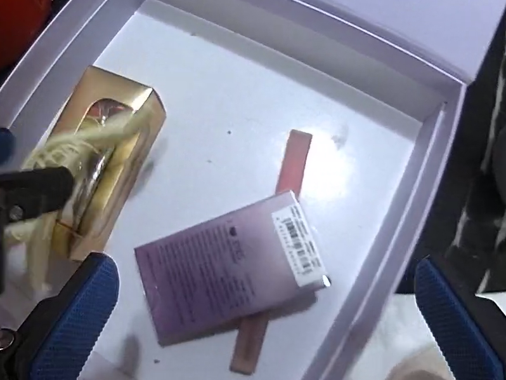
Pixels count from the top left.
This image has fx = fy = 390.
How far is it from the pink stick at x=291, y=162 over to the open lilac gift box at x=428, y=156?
7.3 centimetres
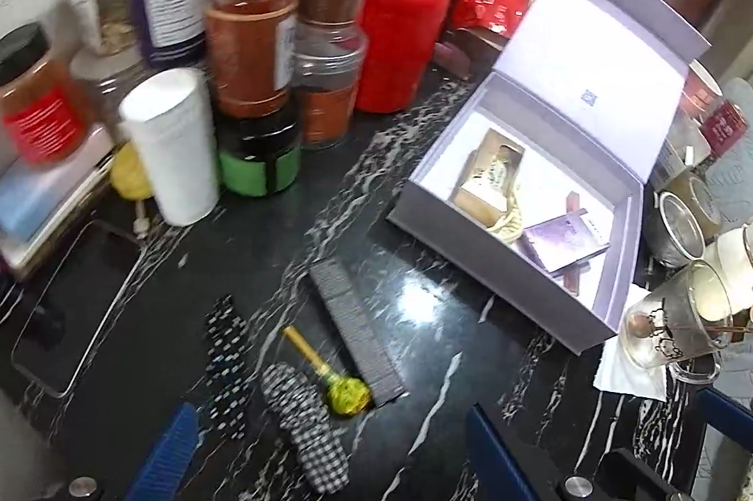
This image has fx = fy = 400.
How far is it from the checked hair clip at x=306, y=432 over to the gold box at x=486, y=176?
26.1 centimetres
